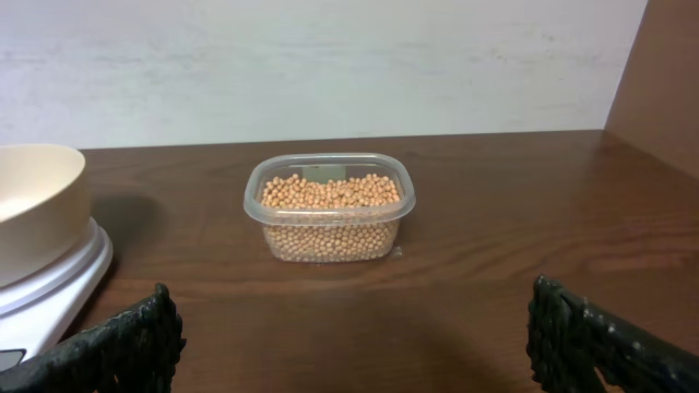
Measured along the approach axis, the fingertips are short of the bowl located at (42, 162) by 25.0 cm.
Straight-line range from the fingertips to the white scale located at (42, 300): 30.9 cm.
The side-to-side move that centers the gripper on the bowl located at (42, 162) is 29.8 cm left.
